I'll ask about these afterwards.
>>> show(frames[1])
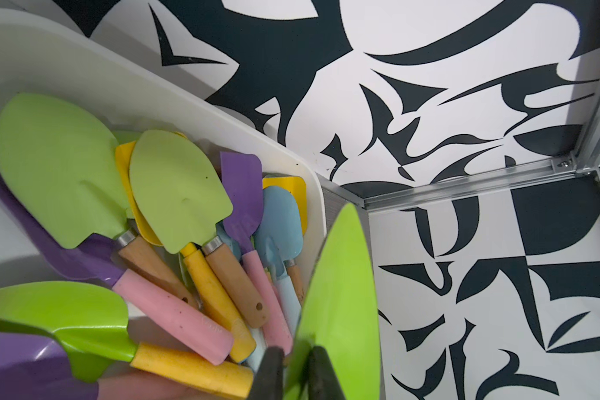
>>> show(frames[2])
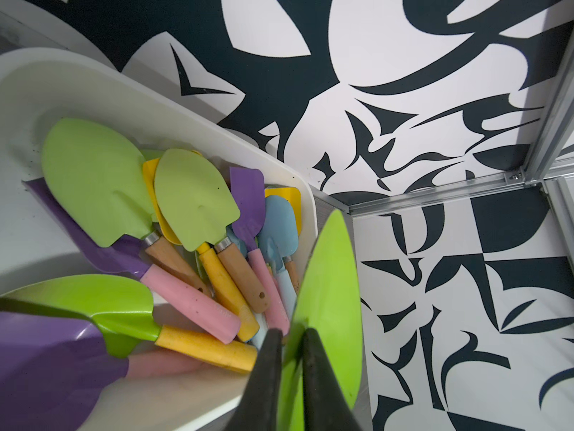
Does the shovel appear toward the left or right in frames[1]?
left
